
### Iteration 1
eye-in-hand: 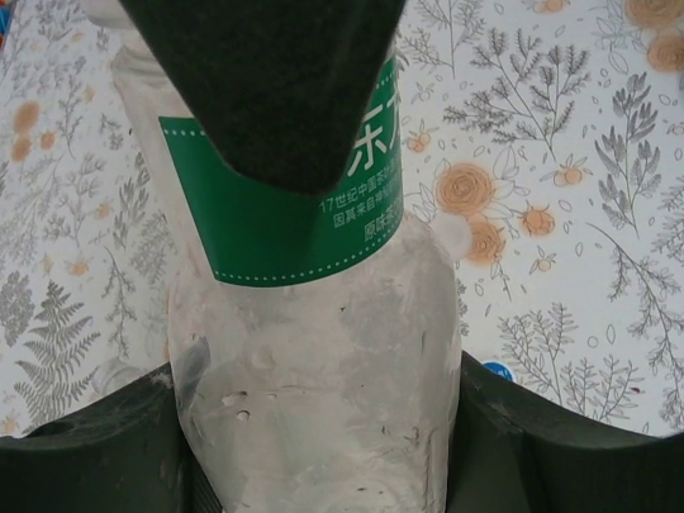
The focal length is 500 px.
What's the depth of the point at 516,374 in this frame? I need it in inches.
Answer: Roughly 12.3 inches from the viewpoint.
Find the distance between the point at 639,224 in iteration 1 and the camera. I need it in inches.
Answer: 12.4 inches from the camera.

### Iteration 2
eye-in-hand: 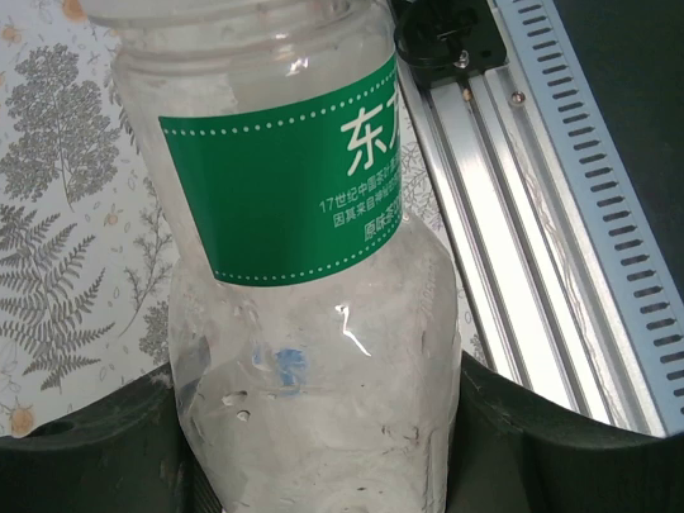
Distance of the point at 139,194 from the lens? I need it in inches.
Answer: Estimated at 15.1 inches.
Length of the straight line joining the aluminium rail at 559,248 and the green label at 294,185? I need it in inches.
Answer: The distance is about 12.6 inches.

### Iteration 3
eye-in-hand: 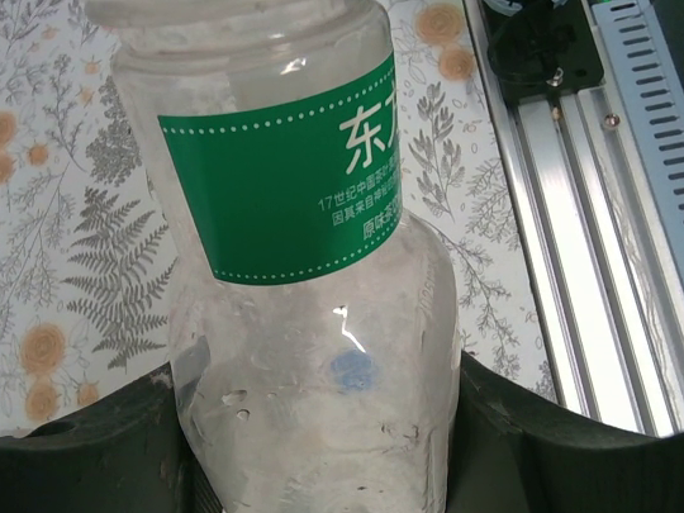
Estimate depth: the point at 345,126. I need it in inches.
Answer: It's 2.5 inches away.

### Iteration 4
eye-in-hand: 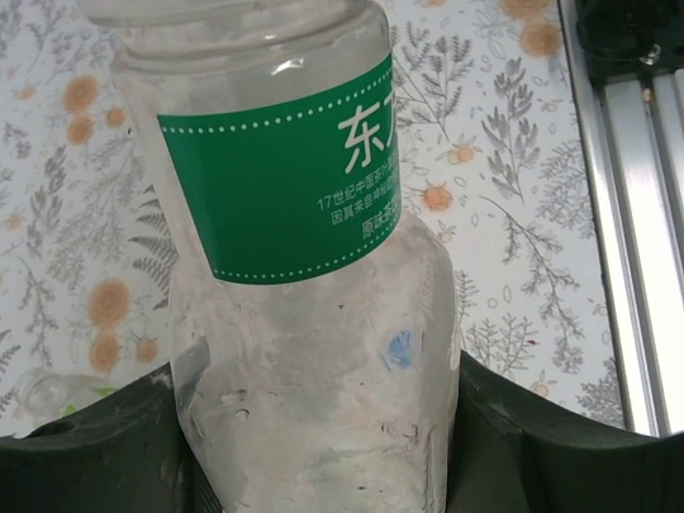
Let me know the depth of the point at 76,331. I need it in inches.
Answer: Depth: 15.9 inches.
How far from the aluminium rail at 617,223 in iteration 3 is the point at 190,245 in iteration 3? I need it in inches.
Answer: It's about 13.4 inches.
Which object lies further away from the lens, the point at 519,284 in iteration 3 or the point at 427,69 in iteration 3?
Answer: The more distant is the point at 427,69 in iteration 3.

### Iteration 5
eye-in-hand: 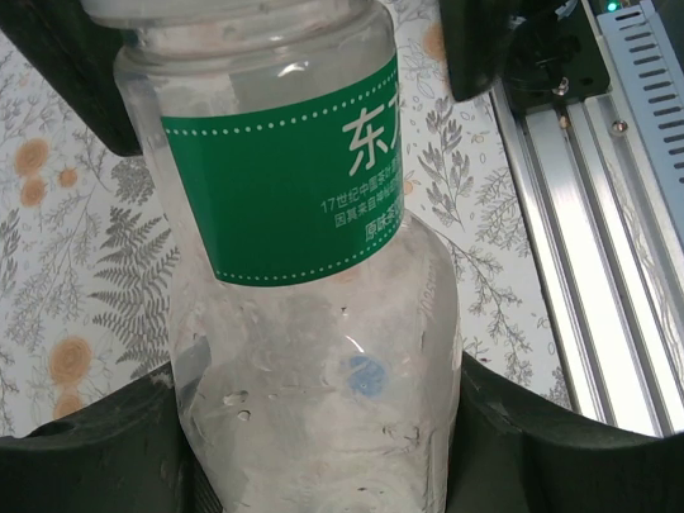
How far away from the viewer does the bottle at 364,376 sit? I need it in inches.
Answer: Roughly 3.1 inches.
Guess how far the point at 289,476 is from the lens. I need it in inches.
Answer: That's 3.4 inches.
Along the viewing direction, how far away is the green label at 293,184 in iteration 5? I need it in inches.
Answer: Its depth is about 2.5 inches.
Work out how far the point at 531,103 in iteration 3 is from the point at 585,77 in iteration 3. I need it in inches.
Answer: Roughly 1.5 inches in a straight line.
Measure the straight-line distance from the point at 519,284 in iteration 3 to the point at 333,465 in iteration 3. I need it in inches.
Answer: That's roughly 11.1 inches.
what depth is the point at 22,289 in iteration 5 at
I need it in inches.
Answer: Somewhere near 16.9 inches.
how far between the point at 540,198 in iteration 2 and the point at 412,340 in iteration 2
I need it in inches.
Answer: Roughly 12.0 inches.
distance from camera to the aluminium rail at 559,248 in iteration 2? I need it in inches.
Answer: The camera is 13.6 inches from the aluminium rail at 559,248 in iteration 2.
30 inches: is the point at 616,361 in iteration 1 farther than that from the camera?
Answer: no
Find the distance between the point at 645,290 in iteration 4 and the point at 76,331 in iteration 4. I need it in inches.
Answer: My estimate is 16.6 inches.
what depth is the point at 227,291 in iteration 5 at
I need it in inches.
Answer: Looks like 3.0 inches.
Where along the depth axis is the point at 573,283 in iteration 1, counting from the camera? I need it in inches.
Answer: 12.5 inches or so.
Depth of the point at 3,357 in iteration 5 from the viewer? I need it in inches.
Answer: The depth is 16.2 inches.
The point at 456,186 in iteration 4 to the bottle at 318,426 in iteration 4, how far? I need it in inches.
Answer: Looks like 11.5 inches.
